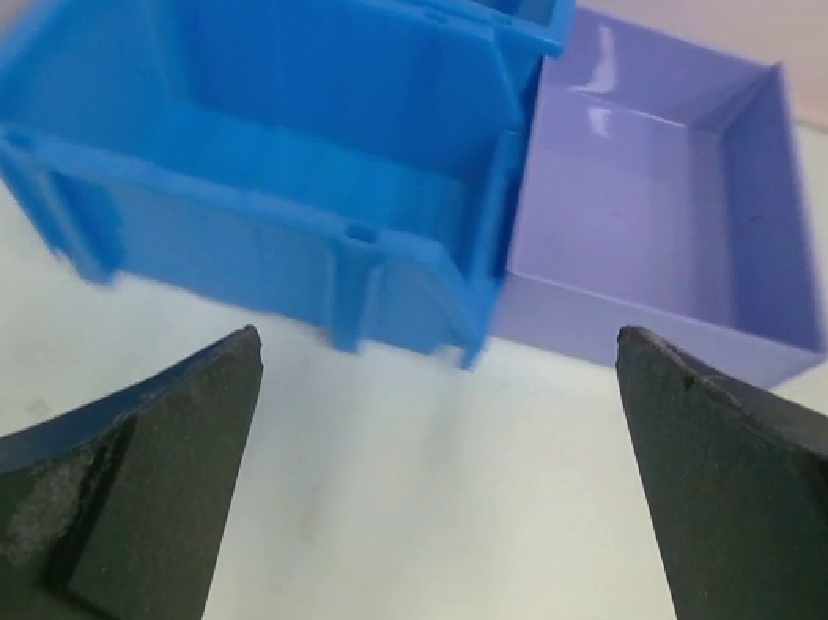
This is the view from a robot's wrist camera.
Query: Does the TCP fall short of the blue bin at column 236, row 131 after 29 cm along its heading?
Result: No.
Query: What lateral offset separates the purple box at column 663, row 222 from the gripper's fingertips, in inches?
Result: Right by 6.0 in.
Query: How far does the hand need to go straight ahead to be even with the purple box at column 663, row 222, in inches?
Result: 8.2 in.
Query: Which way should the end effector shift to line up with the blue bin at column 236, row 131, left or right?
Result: Left.
